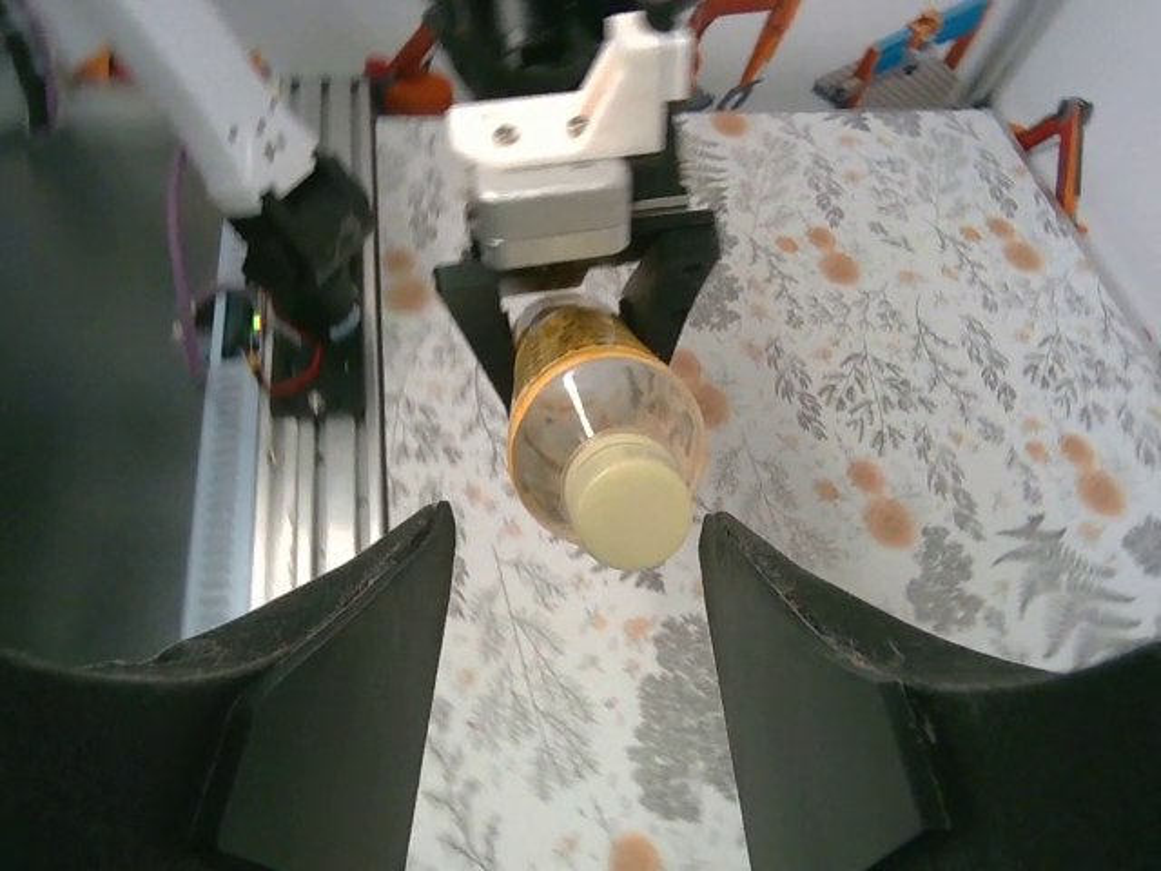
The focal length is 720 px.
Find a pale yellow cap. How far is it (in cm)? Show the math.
Location: (626, 494)
Edge pixels: (628, 432), (628, 568)
Apparent size = 568 - 432 = 136 px
Physical size ≈ 3.4 cm
Distance from the camera = focal length × physical size / apparent size = 720 × 3.4 / 136 = 18.0 cm
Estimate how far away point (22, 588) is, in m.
0.47
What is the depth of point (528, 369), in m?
0.24
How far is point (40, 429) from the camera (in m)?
0.52
